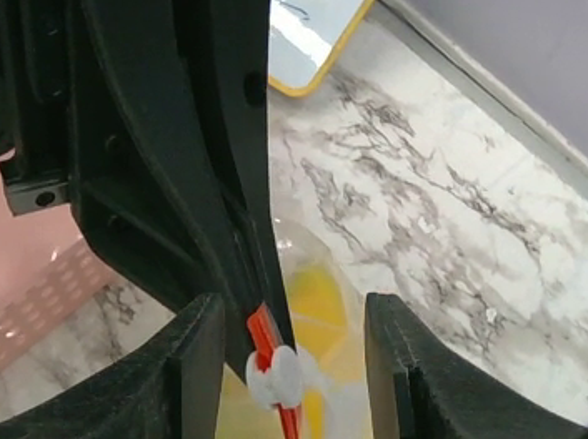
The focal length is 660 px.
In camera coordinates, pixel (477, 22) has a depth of 59.1 cm.
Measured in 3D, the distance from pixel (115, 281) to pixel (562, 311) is 33.2 cm.
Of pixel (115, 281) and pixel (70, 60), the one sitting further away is pixel (115, 281).
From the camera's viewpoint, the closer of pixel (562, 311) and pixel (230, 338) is pixel (230, 338).
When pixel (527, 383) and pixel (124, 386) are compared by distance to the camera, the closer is pixel (124, 386).
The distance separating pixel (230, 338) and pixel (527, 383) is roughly 34.3 cm.
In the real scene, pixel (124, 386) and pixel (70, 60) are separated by 10.7 cm, point to point.
